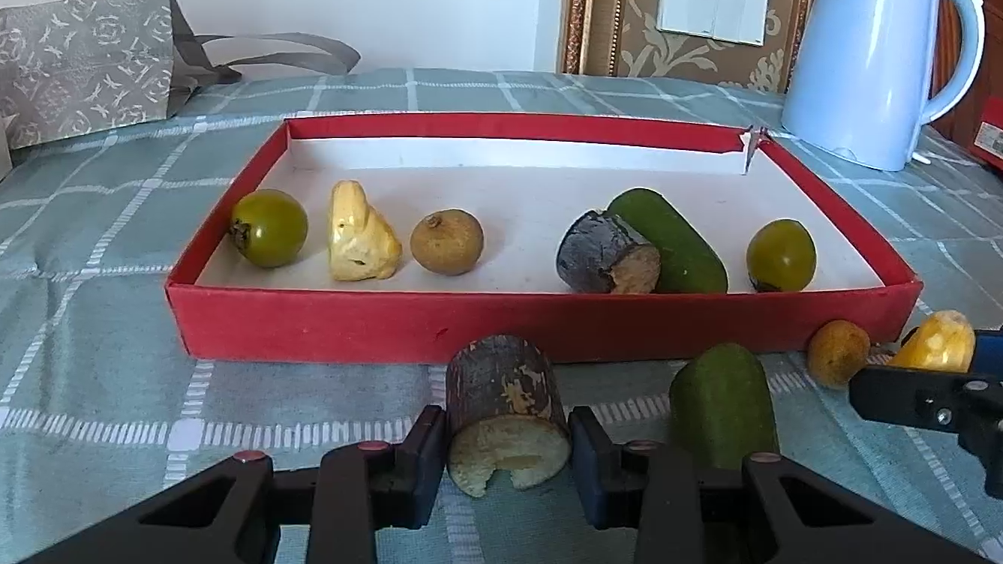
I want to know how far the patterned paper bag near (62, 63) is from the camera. approx. 346 millimetres
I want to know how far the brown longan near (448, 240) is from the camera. approx. 226 millimetres
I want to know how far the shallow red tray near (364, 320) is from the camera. approx. 180 millimetres
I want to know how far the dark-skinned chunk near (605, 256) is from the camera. approx. 210 millimetres
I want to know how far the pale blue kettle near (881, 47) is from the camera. approx. 418 millimetres
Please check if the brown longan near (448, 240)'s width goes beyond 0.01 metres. yes
